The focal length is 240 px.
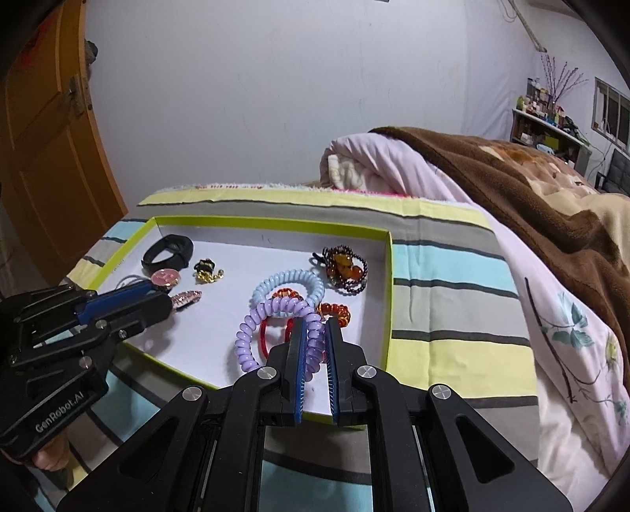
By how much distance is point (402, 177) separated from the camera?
413mm

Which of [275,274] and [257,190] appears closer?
[275,274]

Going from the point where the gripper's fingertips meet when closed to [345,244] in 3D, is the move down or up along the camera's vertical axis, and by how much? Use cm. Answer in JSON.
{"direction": "up", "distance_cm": 5.4}

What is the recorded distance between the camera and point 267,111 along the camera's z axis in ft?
3.236

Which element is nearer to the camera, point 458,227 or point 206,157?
point 458,227

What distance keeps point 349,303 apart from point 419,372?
7.4 cm

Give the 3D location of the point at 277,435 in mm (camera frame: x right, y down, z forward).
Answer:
(-21, 100, 116)

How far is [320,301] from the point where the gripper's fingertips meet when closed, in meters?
0.043

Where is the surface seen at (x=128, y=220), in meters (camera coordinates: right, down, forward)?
(-0.322, -0.076, 0.327)

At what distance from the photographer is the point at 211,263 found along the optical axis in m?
0.211

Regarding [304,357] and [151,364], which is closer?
[304,357]

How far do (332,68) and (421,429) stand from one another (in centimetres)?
131.2

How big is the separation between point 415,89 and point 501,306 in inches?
55.96

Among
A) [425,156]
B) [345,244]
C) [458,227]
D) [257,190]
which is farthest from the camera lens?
[425,156]

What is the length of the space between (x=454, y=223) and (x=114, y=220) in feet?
3.784

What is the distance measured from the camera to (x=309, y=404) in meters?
0.129

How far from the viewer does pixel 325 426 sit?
118 mm

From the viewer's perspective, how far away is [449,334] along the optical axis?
15.0cm

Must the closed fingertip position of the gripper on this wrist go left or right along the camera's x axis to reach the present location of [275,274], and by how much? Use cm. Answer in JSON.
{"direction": "left", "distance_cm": 3.2}

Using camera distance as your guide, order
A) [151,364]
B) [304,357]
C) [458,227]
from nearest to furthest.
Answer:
[304,357], [151,364], [458,227]

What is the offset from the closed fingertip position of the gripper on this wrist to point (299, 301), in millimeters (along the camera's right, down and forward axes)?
(-9, -15, 9)

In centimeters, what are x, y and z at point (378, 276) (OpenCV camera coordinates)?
(5.4, 1.0, 19.7)

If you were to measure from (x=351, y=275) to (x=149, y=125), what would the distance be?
1267 millimetres

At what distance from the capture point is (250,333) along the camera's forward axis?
5.18 inches

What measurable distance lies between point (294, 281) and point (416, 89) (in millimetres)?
1451

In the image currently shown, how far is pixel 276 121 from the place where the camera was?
1.030m

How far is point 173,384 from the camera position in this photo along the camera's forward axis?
0.137 meters
